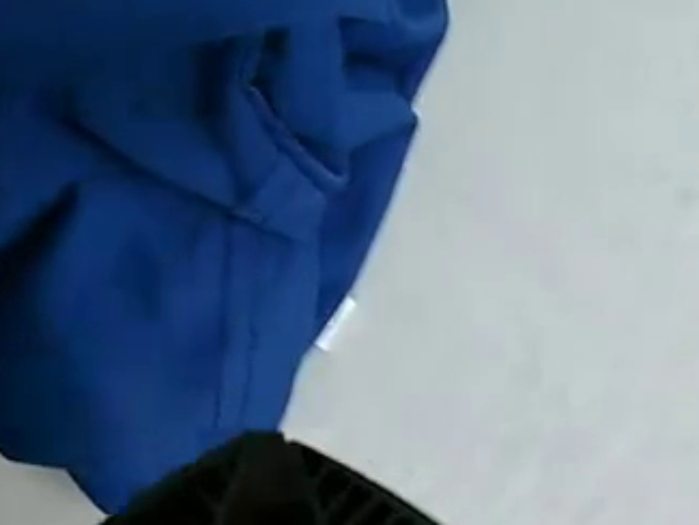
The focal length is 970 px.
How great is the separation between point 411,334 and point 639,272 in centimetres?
5.3

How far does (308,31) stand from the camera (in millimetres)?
171

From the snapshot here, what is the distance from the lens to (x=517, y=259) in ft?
0.715

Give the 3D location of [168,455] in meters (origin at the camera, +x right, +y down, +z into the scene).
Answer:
(-0.037, 0.039, 0.197)

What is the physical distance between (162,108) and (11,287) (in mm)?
48

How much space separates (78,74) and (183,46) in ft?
0.062

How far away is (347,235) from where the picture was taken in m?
0.204

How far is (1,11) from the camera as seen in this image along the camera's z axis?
15.8 cm

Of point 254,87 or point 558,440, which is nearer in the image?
point 254,87

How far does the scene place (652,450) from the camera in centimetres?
22.0

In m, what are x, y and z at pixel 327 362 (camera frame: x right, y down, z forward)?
(-0.005, 0.023, 0.218)

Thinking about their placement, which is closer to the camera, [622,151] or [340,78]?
[340,78]

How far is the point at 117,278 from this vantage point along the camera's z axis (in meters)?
0.189

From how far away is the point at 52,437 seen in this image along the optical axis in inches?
7.55

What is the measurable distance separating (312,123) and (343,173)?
1.5cm

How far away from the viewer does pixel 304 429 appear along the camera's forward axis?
0.715 feet

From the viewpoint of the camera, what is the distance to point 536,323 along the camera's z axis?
21.9 centimetres

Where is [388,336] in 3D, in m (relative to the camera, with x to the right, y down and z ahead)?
(0.009, 0.017, 0.218)

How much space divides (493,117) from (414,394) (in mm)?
64

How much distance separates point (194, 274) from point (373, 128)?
1.79 inches
